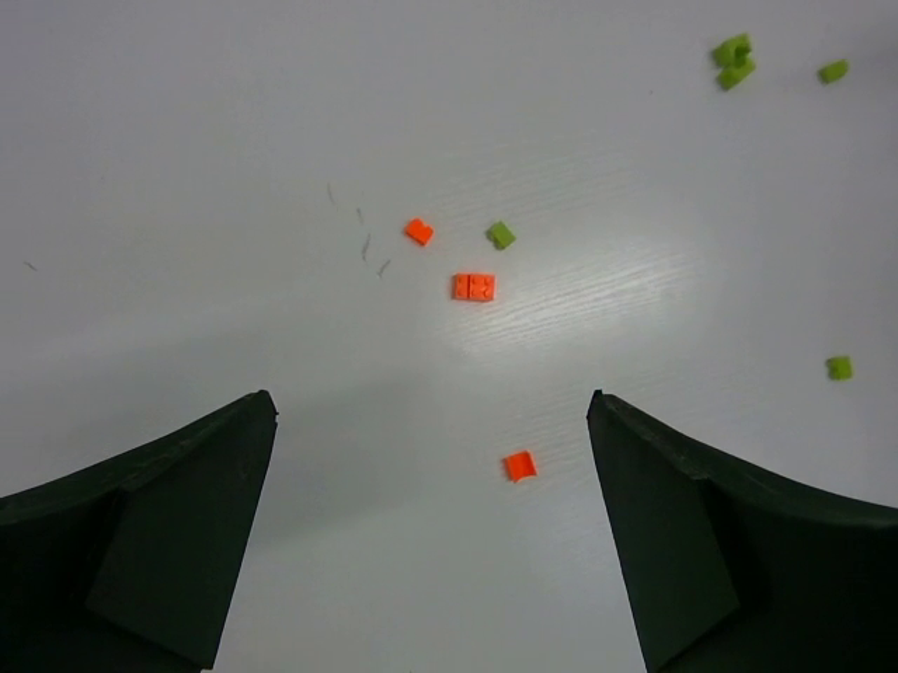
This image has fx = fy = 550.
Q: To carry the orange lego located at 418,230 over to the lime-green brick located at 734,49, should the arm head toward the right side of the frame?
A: yes
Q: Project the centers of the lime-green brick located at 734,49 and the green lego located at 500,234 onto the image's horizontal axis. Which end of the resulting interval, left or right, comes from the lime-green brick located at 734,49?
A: right
